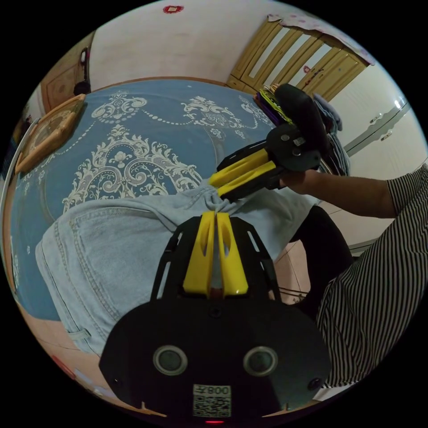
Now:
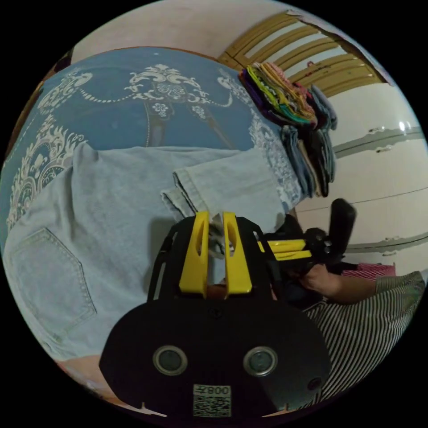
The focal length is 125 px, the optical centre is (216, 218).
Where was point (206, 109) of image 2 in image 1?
[243, 131]
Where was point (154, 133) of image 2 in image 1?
[218, 149]
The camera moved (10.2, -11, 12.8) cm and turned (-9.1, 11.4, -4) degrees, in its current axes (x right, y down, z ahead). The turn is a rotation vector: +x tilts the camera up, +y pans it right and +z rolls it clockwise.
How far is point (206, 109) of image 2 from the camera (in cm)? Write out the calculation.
Same point in image 1: (243, 131)
Lens distortion: too large to triangulate
Estimated depth ≈ 34.1 cm
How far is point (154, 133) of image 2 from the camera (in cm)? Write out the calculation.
Same point in image 1: (218, 149)
Lens distortion: too large to triangulate
Estimated depth ≈ 24.5 cm
